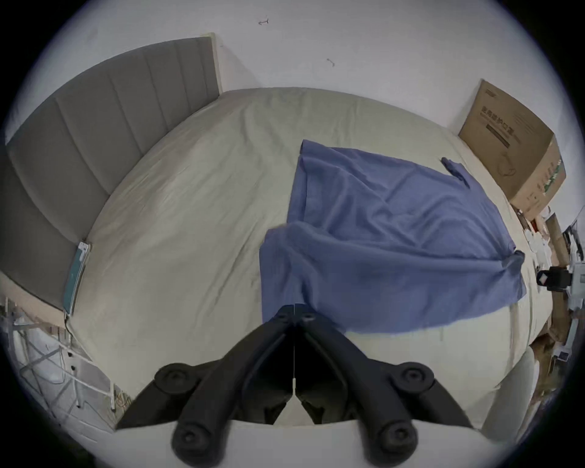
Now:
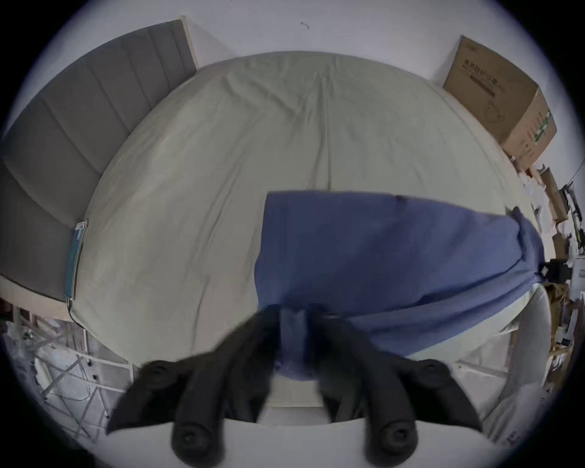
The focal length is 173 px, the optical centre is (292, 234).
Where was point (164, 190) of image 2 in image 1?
[168, 247]
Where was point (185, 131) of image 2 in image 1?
[195, 177]
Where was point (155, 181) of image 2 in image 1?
[160, 232]
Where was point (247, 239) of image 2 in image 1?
[241, 324]
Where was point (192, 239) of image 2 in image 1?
[192, 310]
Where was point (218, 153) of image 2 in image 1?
[223, 219]
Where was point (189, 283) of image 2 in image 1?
[187, 348]
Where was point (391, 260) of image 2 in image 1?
hidden
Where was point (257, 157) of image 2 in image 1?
[259, 235]
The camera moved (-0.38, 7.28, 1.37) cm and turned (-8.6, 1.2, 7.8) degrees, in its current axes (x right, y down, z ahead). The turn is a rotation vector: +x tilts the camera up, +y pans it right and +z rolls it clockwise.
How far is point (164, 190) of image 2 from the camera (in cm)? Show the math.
Match in image 1: (168, 247)
Lens distortion: too large to triangulate
Depth by eye ≈ 19.3 cm
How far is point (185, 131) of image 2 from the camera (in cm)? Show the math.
Match in image 1: (195, 177)
Lens distortion: too large to triangulate
Depth by eye ≈ 24.9 cm
